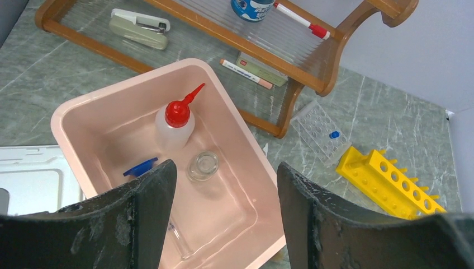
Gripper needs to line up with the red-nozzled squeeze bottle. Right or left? left
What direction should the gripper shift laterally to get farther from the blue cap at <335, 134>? left
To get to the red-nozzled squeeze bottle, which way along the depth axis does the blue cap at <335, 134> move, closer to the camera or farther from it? closer
